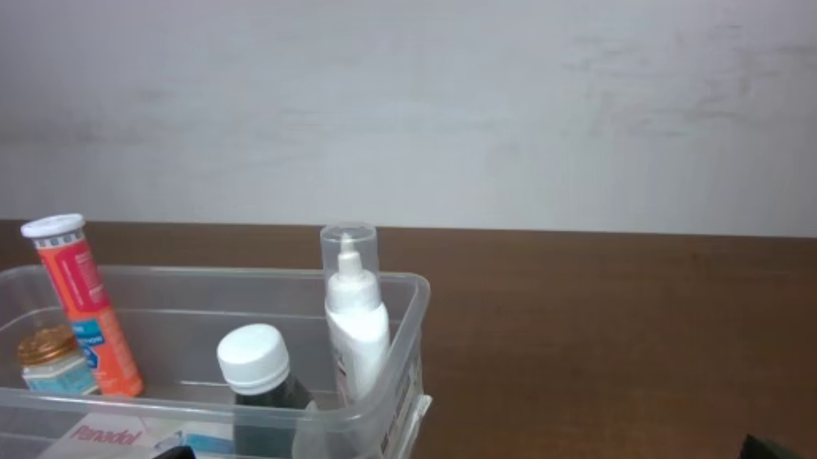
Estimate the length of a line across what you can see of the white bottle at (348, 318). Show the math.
Physical size ≈ 3.2 cm
Edges: (328, 322), (386, 313)
Size in the image = √((386 - 328)² + (322 - 313)²) = 59 px
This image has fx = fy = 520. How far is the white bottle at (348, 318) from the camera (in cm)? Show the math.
Distance from the camera = focal length × physical size / size in the image = 520 × 3.2 / 59 = 28.2 cm
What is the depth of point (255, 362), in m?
0.23
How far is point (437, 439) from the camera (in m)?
0.34
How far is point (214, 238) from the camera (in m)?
0.66
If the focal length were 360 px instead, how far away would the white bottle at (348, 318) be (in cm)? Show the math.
Distance from the camera = focal length × physical size / size in the image = 360 × 3.2 / 59 = 19.5 cm
